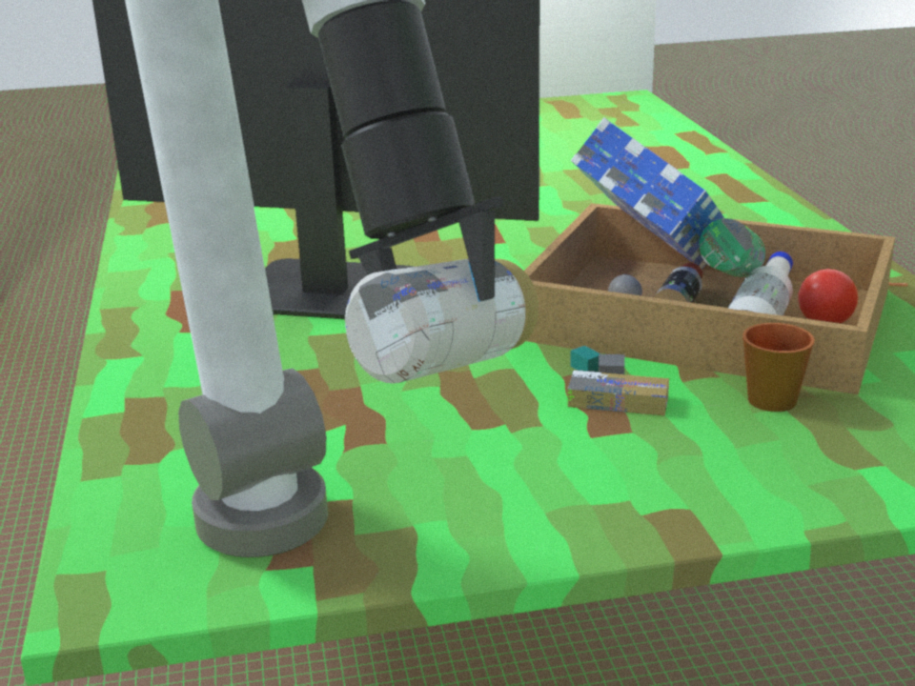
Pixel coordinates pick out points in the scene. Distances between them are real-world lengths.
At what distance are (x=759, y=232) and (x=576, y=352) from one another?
1.197 feet

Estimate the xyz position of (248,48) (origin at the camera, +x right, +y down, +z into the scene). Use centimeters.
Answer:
(-25.6, -36.1, 146.6)

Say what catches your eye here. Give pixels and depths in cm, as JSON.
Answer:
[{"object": "cup", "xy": [776, 369], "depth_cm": 123.5}]

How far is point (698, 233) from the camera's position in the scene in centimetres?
145.5

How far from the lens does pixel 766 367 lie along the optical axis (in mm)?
1238

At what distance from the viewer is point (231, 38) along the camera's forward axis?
146.6cm

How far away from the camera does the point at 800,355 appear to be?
1229mm

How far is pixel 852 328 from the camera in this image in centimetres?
127.2

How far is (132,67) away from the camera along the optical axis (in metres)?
1.511

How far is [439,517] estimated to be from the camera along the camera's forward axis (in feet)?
3.621

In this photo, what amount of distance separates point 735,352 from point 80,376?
0.748m

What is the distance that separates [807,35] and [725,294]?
4.997m

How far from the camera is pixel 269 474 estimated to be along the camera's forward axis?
1.040 meters

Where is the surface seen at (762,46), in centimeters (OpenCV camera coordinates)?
(149.9, -146.1, 589.1)

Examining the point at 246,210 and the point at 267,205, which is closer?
the point at 246,210

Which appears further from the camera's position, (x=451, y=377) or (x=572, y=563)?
(x=451, y=377)

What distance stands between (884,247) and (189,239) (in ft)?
2.952

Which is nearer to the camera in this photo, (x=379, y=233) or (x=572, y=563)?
(x=379, y=233)
